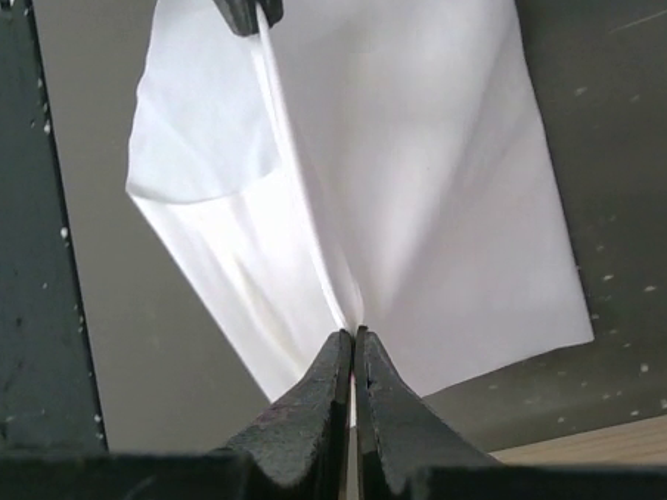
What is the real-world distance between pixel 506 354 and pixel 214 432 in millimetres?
156

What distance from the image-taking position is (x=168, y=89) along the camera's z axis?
0.27 meters

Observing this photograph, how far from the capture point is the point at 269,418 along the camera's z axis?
9.2 cm

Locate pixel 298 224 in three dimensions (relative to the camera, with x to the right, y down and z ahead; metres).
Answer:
(-0.015, -0.011, 0.258)

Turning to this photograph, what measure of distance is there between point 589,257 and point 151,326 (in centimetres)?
21.0

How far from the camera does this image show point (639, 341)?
0.21 m

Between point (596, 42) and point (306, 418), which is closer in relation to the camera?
point (306, 418)

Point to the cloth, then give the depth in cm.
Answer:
(399, 161), 19.0 cm

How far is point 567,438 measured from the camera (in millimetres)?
223

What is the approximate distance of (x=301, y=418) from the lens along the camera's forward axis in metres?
0.09

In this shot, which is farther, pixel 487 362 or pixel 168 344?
pixel 168 344

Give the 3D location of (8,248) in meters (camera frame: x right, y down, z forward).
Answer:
(-0.176, -0.001, 0.322)

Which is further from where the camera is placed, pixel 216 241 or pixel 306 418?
pixel 216 241

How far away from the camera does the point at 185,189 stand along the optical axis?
0.913ft

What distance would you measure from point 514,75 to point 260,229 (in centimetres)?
12.6

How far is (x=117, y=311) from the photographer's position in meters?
0.30

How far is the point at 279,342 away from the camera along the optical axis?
27.0 centimetres

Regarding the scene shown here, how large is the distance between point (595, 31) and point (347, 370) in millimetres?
163
